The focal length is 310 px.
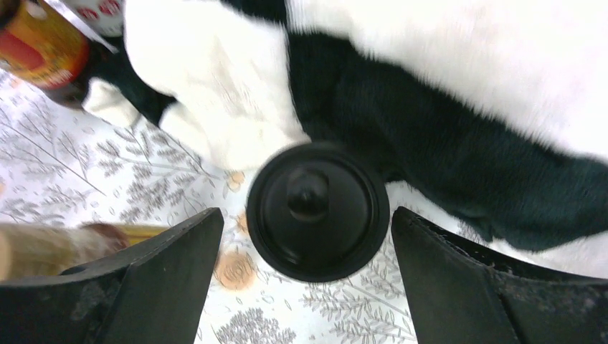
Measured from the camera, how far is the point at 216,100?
0.21m

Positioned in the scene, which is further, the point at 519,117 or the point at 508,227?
the point at 508,227

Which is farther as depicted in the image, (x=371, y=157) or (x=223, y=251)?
(x=223, y=251)

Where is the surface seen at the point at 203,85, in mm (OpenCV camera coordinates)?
(-65, -57, 194)

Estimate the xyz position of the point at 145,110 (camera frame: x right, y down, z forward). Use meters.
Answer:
(-0.131, -0.053, 0.250)

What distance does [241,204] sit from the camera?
0.814 feet

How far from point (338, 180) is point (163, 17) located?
0.411 feet

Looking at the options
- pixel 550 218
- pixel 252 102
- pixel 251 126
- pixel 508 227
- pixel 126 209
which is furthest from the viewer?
pixel 126 209

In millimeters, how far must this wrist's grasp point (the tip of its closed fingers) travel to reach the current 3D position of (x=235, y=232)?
112

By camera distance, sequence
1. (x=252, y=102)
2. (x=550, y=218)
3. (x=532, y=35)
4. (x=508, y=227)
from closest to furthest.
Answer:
(x=532, y=35), (x=550, y=218), (x=508, y=227), (x=252, y=102)

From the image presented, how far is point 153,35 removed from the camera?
0.575 ft

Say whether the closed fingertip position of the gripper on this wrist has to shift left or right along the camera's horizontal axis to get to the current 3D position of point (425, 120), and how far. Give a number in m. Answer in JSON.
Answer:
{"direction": "right", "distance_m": 0.047}

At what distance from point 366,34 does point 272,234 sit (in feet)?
0.28

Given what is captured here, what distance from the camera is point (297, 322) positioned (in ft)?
0.73

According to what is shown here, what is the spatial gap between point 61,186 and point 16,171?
0.05 meters

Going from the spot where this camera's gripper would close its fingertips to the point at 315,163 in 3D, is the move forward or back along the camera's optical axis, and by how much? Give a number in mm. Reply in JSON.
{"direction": "back", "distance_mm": 18}

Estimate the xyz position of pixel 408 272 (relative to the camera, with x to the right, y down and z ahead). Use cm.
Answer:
(4.1, 4.0, 12.6)

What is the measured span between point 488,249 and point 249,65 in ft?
0.43

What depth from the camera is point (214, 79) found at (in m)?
0.18

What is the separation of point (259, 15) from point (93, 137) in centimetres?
23.0

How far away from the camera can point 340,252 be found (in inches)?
4.91

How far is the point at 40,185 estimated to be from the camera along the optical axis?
0.27m

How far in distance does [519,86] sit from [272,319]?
8.13 inches

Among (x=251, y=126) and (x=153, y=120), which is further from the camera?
(x=153, y=120)

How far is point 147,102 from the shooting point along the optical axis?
0.25m

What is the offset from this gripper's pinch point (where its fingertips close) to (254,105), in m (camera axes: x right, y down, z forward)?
(-0.032, -0.062, 0.046)

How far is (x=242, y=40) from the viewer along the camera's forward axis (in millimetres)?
145
